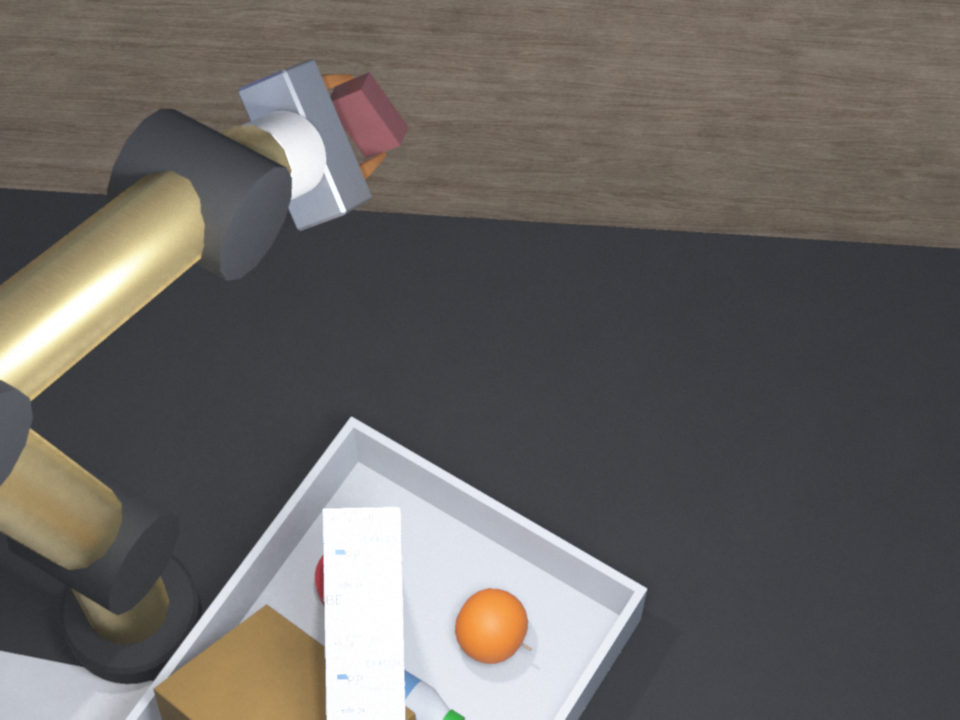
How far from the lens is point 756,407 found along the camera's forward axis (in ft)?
5.66

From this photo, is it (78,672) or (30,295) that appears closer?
(30,295)

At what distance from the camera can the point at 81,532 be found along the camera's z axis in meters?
1.34

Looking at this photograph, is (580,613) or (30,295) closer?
(30,295)

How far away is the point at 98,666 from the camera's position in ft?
5.16

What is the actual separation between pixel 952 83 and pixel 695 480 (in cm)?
118.7

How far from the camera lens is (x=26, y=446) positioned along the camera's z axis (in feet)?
3.99

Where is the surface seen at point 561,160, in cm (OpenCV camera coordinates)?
(11.3, -27.8, 259.3)

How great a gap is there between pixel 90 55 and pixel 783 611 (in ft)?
4.88

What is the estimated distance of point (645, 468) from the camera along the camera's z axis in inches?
66.81

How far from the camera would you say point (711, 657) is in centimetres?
161.2

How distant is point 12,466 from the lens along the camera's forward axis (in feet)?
3.81

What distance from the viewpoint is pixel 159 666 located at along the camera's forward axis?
157.9 cm

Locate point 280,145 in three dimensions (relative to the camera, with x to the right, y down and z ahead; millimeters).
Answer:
(-147, -158, 1375)

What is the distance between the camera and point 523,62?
8.768ft

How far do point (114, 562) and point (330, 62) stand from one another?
1398 millimetres

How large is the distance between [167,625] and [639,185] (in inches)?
47.00

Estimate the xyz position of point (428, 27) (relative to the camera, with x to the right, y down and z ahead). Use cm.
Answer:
(-7.5, -48.2, 270.2)

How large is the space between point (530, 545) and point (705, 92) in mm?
1198

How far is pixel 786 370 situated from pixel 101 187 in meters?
1.18
